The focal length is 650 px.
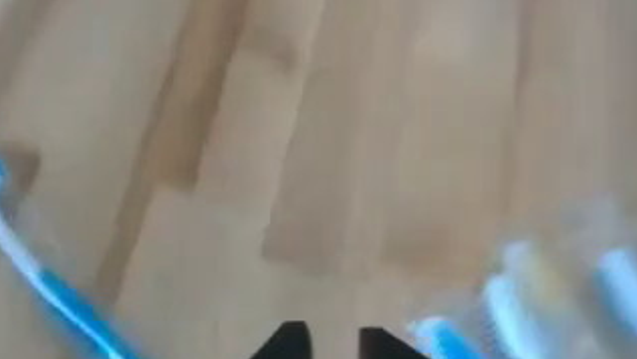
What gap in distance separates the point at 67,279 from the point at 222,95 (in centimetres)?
9.8

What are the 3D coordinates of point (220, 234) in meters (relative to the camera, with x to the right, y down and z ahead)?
(-0.036, 0.020, 0.236)

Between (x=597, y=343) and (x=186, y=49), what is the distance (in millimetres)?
196

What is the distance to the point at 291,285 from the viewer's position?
23.0cm

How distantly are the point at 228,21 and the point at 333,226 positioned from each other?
10.8 centimetres

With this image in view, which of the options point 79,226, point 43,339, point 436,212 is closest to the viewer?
point 43,339

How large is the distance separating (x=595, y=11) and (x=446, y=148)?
0.125 meters

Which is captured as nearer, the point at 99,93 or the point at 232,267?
the point at 232,267

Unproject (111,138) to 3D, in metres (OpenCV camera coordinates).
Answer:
(-0.080, -0.016, 0.249)

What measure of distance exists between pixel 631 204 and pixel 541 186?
0.126 feet

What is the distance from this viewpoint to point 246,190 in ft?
0.811

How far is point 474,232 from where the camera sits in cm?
25.5

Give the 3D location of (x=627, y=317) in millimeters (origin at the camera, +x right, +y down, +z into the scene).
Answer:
(110, 50, 236)

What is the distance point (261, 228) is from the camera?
0.240 meters

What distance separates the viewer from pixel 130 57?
271 mm

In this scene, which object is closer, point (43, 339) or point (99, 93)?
point (43, 339)

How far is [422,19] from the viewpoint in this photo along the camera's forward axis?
1.025ft

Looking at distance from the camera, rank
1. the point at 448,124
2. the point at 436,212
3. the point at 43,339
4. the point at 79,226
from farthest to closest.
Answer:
the point at 448,124 > the point at 436,212 > the point at 79,226 > the point at 43,339

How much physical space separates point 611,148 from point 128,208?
0.673 ft

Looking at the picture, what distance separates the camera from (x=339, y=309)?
0.228 m

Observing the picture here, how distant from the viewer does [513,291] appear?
0.754 ft

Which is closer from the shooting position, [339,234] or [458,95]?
[339,234]

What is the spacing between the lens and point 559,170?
11.00 inches
